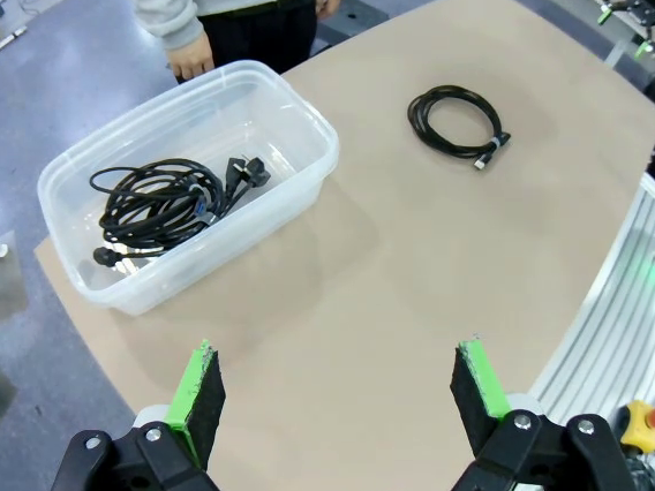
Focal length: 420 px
From the camera's viewpoint, the farther of pixel (218, 193) and pixel (344, 484) is pixel (218, 193).
The z-distance from the camera to pixel (9, 284) is 135 cm.
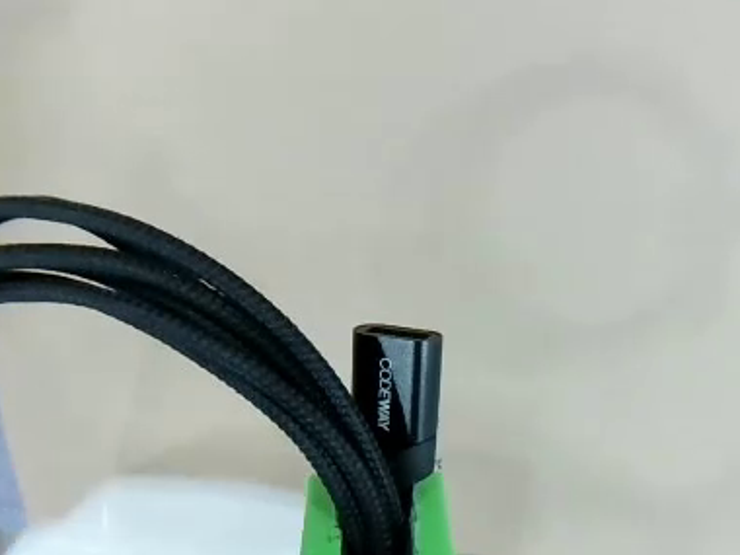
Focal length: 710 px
From the camera's viewpoint, the farther of pixel (392, 80) and pixel (34, 256) is pixel (392, 80).
The z-distance from the camera to pixel (213, 518) is 35 cm.
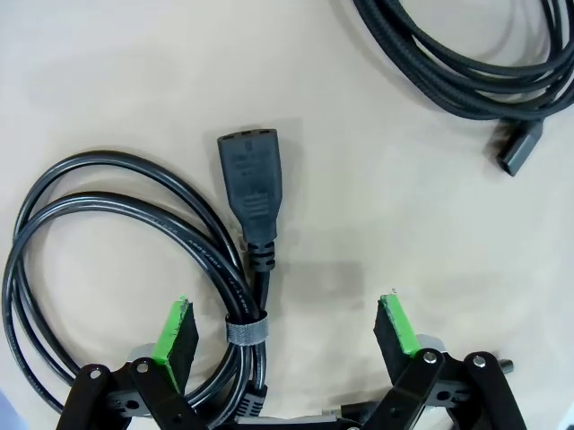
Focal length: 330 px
The z-distance from the camera to pixel (199, 99) is 13 cm.
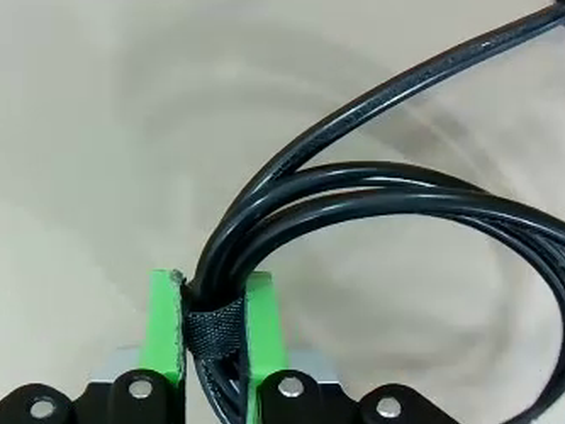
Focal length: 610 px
The z-distance from the camera to pixel (238, 158) is 18 cm.
